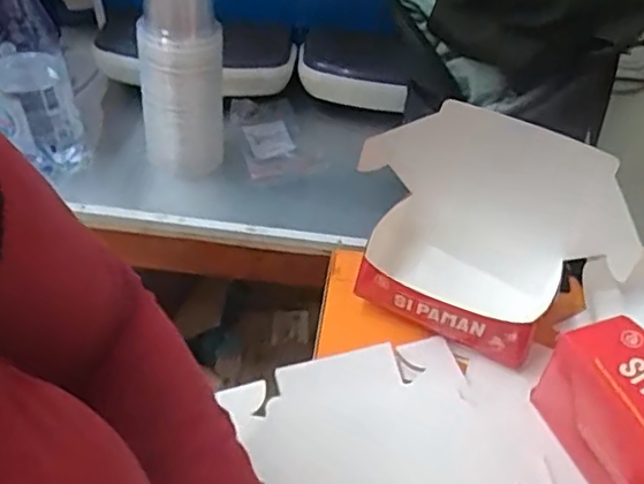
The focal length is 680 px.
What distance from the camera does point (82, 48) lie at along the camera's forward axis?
3.154ft

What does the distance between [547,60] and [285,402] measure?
406 mm

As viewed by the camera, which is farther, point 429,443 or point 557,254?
point 557,254

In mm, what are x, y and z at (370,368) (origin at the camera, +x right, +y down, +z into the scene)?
(45, 116, 628)

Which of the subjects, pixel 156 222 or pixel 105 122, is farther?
pixel 105 122

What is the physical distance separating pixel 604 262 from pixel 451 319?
16.8 cm

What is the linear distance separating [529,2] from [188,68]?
35.7 centimetres

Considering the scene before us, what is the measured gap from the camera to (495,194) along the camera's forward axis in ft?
2.16

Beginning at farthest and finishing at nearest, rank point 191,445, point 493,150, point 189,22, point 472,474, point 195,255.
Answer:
point 195,255 > point 189,22 > point 493,150 > point 472,474 > point 191,445

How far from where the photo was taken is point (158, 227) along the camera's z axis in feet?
2.56

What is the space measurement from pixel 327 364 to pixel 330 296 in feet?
0.40

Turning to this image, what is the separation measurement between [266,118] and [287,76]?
0.210 ft

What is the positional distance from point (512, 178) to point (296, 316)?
2.518 ft

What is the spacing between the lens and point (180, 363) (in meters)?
0.42

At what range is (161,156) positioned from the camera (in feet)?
2.75

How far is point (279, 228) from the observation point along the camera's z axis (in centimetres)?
77.2

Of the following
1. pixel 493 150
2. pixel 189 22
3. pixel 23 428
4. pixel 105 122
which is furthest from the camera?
pixel 105 122

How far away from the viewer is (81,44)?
96.0 centimetres

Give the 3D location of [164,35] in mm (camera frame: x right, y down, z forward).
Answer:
(-168, -221, 733)

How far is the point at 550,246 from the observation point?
0.67m

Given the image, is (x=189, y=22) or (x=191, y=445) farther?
(x=189, y=22)

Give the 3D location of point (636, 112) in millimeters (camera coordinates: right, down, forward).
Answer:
(508, -209, 1058)

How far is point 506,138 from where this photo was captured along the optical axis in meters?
0.61
